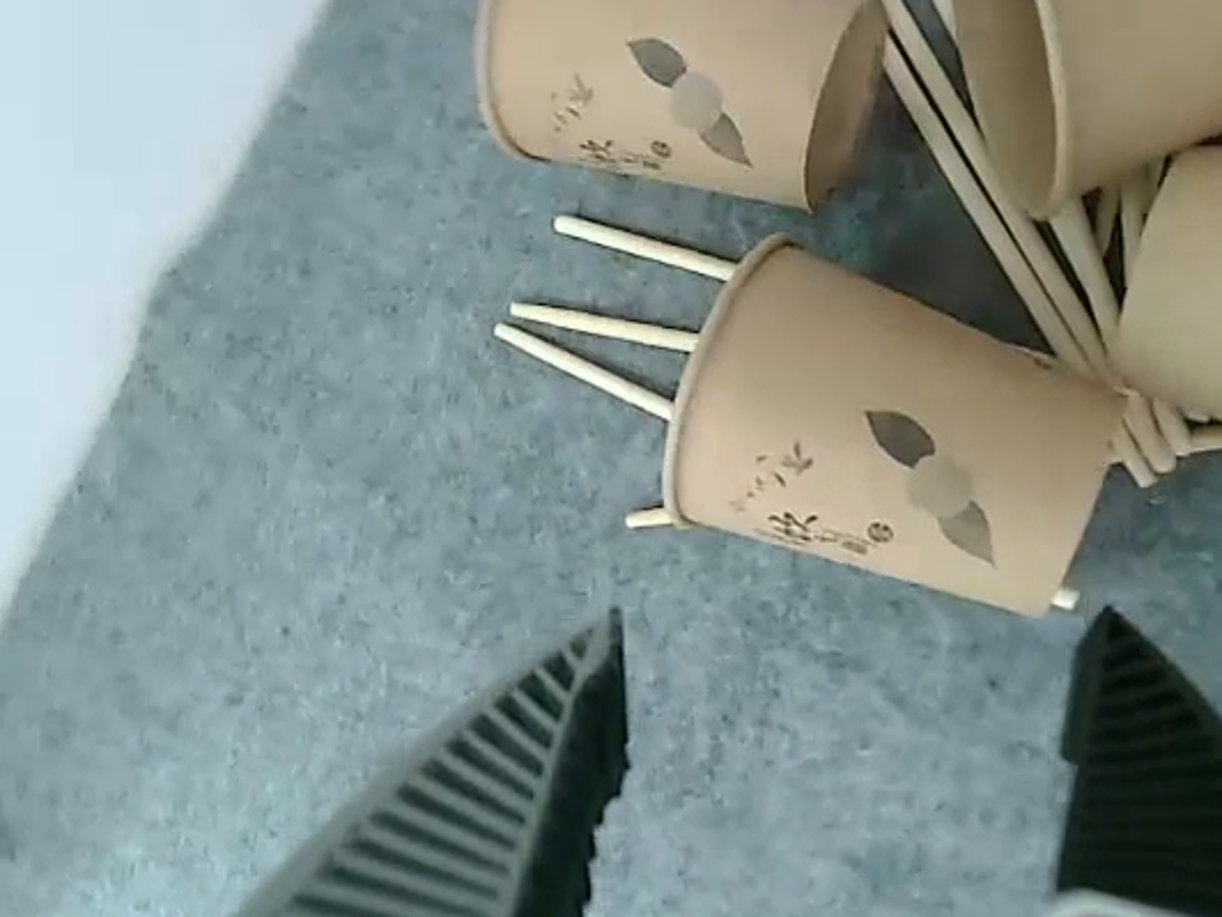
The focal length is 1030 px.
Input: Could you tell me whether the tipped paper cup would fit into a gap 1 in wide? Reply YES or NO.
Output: NO.
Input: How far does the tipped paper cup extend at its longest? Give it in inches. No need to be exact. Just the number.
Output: 4
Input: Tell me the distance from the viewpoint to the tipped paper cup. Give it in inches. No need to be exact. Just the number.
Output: 8
